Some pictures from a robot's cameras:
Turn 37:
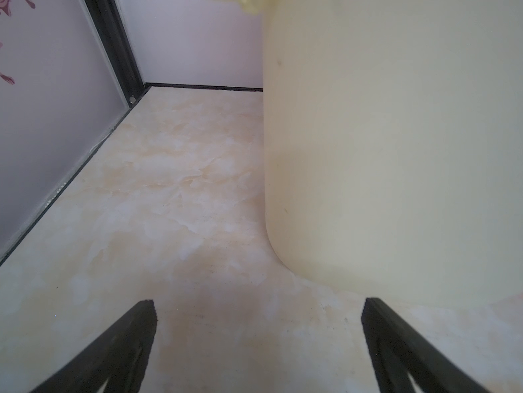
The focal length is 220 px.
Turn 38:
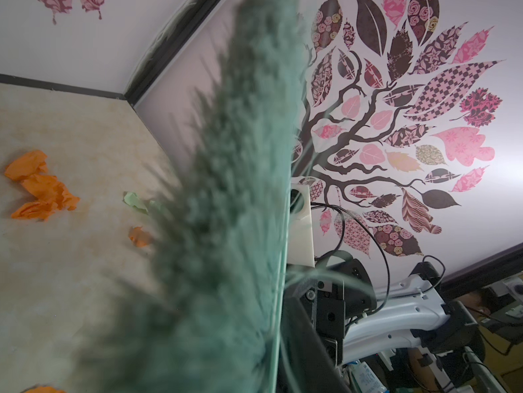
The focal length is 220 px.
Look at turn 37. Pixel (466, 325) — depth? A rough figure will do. 7 inches
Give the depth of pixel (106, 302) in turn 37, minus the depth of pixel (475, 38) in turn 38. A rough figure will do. -14 inches
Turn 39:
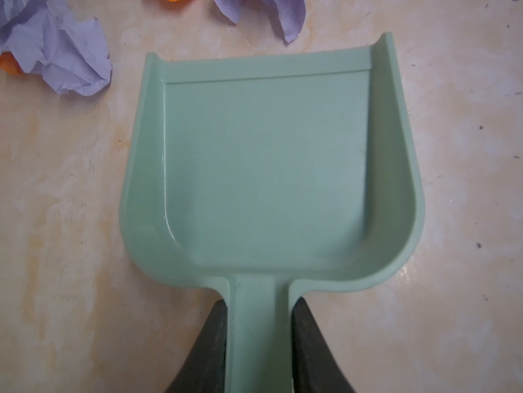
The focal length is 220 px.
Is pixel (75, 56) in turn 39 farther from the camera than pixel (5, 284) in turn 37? no
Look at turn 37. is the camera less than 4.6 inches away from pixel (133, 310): yes
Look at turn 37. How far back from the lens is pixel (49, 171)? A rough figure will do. 11 inches
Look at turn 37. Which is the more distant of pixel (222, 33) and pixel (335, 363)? pixel (222, 33)
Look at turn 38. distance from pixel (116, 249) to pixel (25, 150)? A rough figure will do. 8 inches
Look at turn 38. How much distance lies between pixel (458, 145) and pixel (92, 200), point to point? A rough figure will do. 34 inches
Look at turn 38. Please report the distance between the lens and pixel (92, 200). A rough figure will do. 16 inches
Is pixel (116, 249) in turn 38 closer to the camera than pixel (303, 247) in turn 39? no
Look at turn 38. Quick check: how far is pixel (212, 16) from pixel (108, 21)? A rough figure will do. 11 inches
